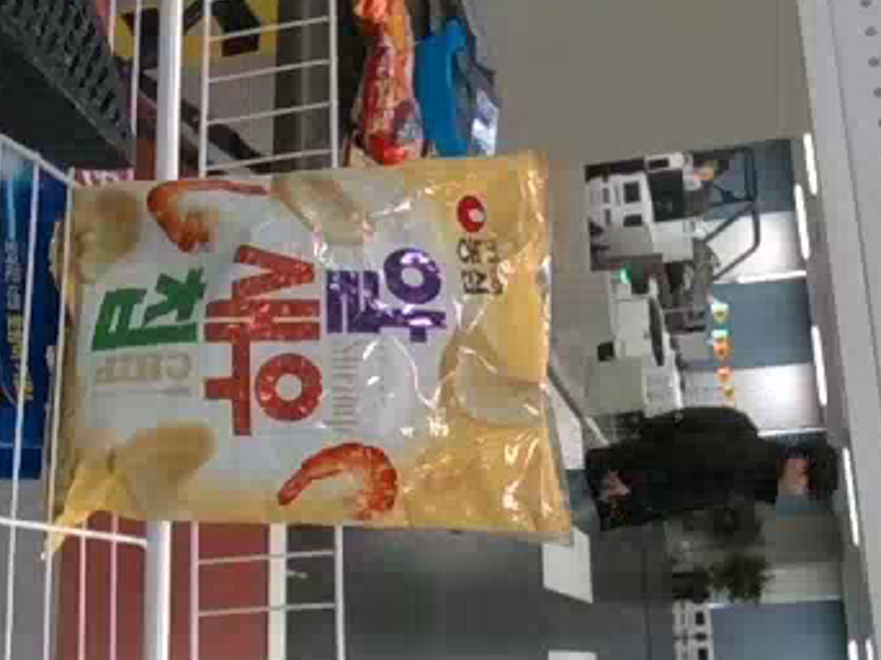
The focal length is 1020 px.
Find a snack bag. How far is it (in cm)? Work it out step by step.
Location: (312, 349)
Endpoints: (73, 348), (547, 348)
Apparent size = 547 - 73 = 474 px
Actual size ~ 20.6 cm
Distance from the camera = focal length * actual size / apparent size = 1020 * 20.6 / 474 = 44.3 cm
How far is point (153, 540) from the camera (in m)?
0.503
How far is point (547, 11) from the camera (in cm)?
199.7
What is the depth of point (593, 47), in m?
2.103
